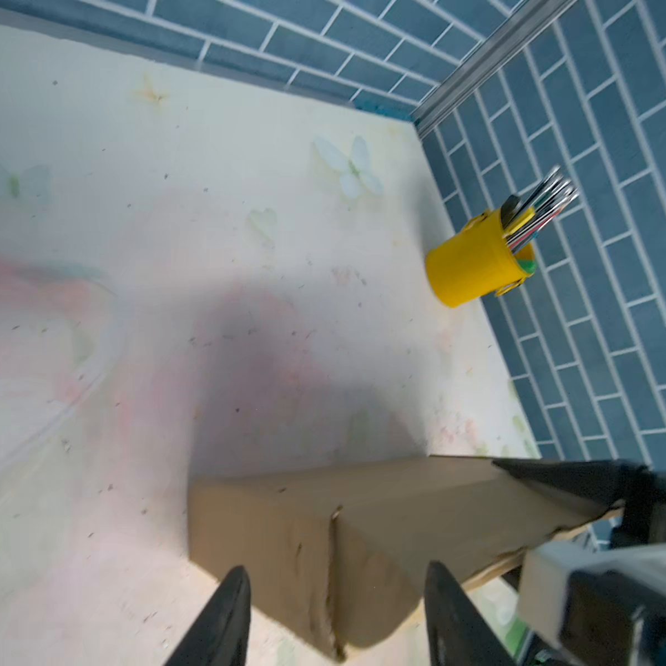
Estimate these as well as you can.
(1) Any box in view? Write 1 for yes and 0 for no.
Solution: 1
